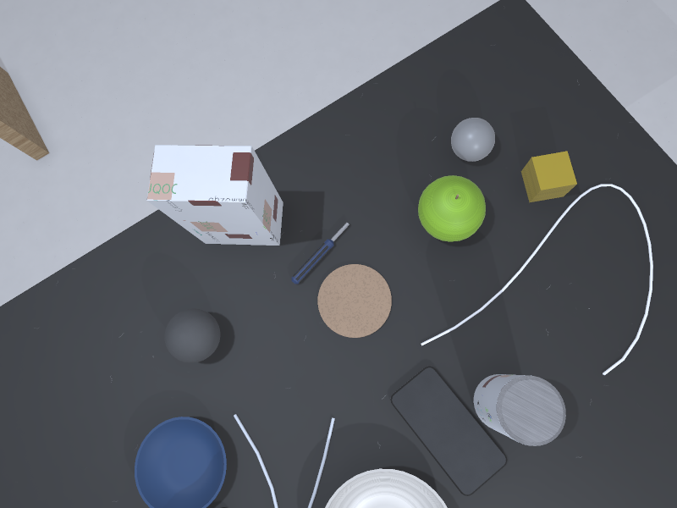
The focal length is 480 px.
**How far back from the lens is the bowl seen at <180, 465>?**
about 23.1 inches

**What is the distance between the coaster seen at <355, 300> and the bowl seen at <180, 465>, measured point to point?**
about 11.7 inches

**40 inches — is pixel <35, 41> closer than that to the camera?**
no

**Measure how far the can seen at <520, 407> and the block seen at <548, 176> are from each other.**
about 11.5 inches

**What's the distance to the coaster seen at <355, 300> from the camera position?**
about 24.4 inches

